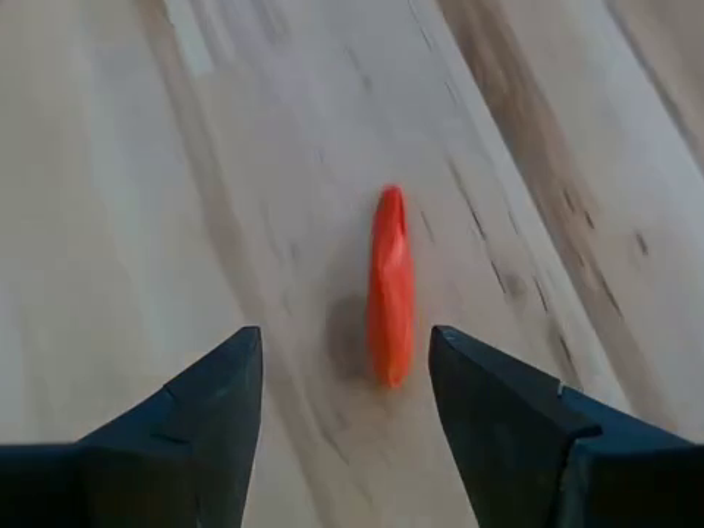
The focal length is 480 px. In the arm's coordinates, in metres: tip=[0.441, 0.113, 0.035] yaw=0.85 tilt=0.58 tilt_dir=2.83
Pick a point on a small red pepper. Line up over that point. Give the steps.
Small red pepper: pixel (389, 286)
Going straight down, the gripper lands at: (372, 344)
Error right in the picture ~ 0.005 m
Error up in the picture ~ 0.017 m
Picture right, in the arm's axes = (cos(yaw), sin(yaw)) = (cos(0.85), sin(0.85)) = (0.660, 0.751)
Picture up, in the arm's axes = (-sin(yaw), cos(yaw)) = (-0.751, 0.660)
Move = error right * picture right + error up * picture up = 0.005 * (0.660, 0.751) + 0.017 * (-0.751, 0.660) = (-0.009, 0.015) m
New position = tip + move = (0.441, 0.113) + (-0.009, 0.015) = (0.432, 0.128) m
Length of the move = sqrt((-0.009)**2 + 0.015**2) = 0.017 m
Lined up already (within 0.02 m)? 0.017 < 0.02, so yes
